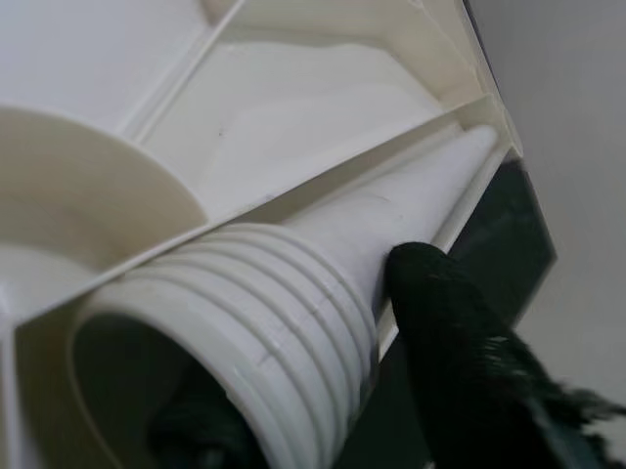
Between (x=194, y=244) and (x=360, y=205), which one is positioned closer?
(x=194, y=244)

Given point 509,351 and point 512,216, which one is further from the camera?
point 512,216

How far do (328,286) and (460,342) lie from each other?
22 mm

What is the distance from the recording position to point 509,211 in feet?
1.574

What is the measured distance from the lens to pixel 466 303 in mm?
68

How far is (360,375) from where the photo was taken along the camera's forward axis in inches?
2.60

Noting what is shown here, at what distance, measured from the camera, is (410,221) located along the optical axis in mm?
111

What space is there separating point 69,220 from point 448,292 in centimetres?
8.0

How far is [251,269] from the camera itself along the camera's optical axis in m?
0.064

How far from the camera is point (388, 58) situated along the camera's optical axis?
270 millimetres

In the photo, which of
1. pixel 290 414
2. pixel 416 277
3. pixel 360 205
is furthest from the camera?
pixel 360 205

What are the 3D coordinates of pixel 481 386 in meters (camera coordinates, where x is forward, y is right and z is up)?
(0.057, 0.024, -0.022)

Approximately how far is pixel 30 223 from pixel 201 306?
5.1 cm

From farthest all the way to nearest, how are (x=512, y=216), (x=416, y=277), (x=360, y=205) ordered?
(x=512, y=216), (x=360, y=205), (x=416, y=277)

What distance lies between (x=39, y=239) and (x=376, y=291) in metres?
0.071

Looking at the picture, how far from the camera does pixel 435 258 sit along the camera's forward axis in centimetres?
8.4

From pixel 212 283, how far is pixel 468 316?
4.1 cm

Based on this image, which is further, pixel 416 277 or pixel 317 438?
pixel 416 277

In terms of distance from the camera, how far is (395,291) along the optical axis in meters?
0.082

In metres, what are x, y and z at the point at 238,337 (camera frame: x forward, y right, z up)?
(0.057, -0.011, -0.015)

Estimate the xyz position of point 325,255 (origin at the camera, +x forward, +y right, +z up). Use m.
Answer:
(0.071, 0.002, -0.004)

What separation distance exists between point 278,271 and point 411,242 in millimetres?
42

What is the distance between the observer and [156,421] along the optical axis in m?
0.057
